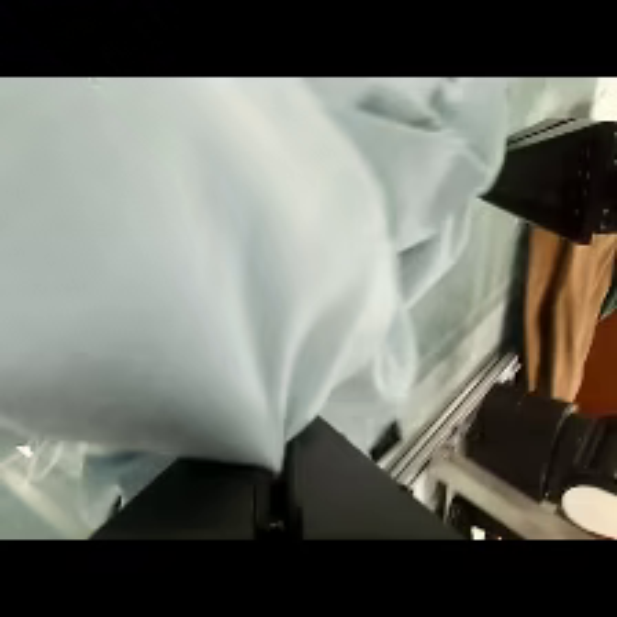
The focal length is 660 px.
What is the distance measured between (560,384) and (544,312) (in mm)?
95

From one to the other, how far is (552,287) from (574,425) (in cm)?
17.5

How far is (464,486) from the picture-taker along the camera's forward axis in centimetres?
56.1

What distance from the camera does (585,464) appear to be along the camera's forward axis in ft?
1.70

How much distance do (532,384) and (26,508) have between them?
23.16 inches

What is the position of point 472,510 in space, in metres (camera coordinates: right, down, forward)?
(0.162, 0.169, 0.582)

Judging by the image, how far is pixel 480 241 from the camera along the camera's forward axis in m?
0.52

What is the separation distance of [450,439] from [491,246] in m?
0.17

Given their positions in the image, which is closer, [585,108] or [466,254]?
[466,254]

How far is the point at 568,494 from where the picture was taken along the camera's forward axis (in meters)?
0.51

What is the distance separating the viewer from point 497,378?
0.63 metres

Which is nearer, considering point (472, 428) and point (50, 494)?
point (50, 494)

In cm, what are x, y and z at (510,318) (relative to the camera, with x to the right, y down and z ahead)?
(21.6, -0.1, 64.2)

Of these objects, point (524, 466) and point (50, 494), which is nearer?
point (50, 494)

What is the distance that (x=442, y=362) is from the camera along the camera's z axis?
0.52 m

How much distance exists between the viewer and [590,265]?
28.07 inches

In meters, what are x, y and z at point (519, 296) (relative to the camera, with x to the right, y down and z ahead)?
(0.226, -0.023, 0.646)

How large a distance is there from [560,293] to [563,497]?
0.23 meters

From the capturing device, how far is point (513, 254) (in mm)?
599

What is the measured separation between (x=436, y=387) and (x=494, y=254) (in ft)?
0.41

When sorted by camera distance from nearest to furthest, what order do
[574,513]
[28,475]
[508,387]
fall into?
[28,475], [574,513], [508,387]

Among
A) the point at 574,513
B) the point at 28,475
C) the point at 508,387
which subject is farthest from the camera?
the point at 508,387

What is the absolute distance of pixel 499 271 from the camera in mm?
581
